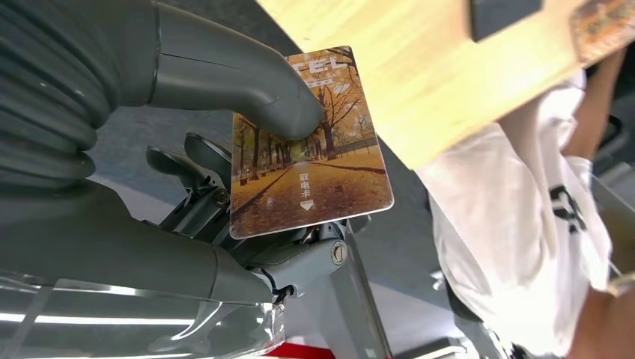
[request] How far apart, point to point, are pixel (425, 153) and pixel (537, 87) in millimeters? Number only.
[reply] 164
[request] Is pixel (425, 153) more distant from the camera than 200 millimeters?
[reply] Yes.
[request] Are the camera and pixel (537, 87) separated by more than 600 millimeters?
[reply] No.
